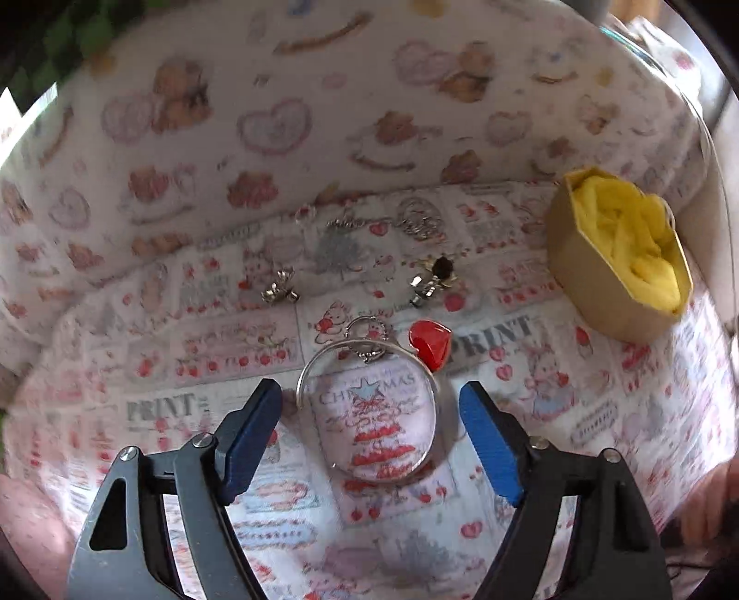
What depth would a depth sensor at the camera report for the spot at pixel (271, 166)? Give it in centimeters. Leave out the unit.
12.9
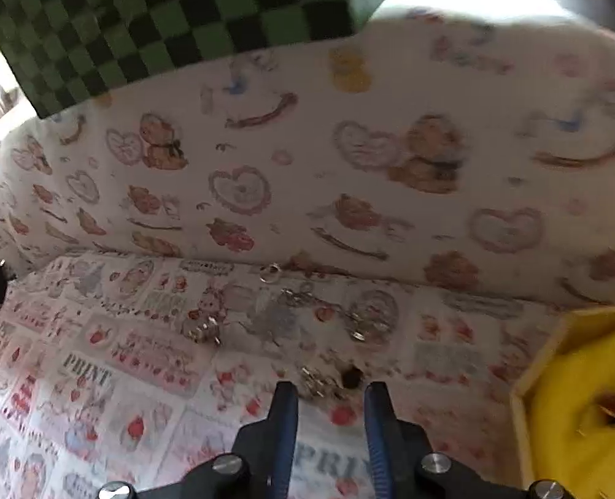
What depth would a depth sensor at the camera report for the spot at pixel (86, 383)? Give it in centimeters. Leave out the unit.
19.9
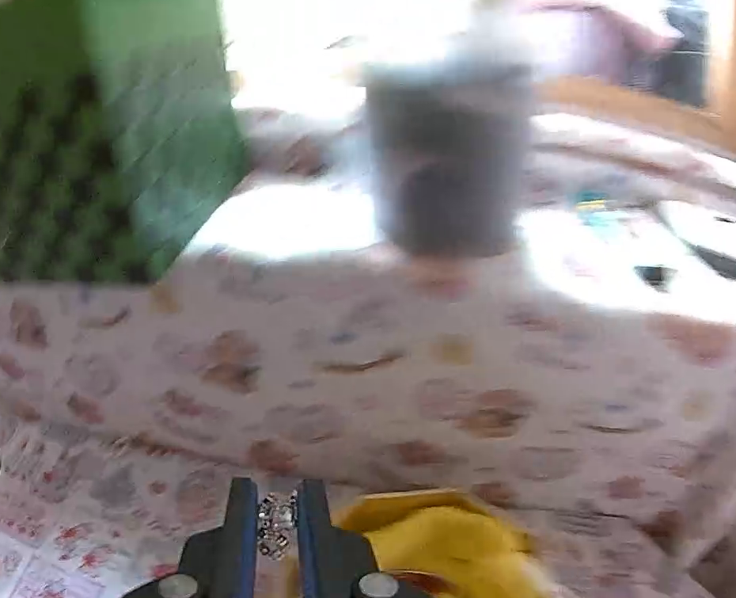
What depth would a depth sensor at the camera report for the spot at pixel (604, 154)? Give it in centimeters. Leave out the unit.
25.5
